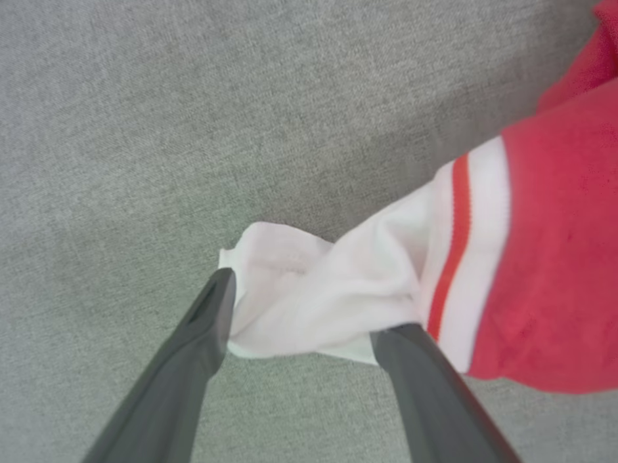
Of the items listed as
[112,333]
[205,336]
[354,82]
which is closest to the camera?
[205,336]

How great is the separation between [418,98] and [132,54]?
0.427 ft

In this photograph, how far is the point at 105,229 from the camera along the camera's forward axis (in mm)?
154

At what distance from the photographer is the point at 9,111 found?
151 mm

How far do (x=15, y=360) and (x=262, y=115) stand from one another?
0.190m

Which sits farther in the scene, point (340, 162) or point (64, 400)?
point (64, 400)

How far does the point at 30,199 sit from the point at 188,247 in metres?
0.091

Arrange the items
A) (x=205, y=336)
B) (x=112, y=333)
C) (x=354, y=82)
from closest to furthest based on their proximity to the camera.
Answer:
(x=205, y=336) → (x=354, y=82) → (x=112, y=333)

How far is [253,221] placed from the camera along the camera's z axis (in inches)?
5.51

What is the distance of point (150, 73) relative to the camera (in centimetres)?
14.3

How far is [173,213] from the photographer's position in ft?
0.480

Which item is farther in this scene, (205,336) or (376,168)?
(376,168)

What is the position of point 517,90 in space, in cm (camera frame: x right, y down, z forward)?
(7.9, -5.4, 11.9)

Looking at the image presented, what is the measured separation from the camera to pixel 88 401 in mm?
166

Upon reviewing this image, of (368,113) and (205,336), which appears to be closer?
(205,336)

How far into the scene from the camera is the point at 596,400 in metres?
0.133

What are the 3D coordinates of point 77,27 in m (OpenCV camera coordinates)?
(-0.111, -0.098, 0.143)

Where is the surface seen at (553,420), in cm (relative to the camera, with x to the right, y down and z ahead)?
(10.6, 8.2, 13.6)

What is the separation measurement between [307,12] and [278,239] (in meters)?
0.095

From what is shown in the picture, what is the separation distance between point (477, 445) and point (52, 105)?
208mm

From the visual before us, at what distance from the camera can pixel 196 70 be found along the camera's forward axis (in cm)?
13.9

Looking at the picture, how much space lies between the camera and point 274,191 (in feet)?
0.450
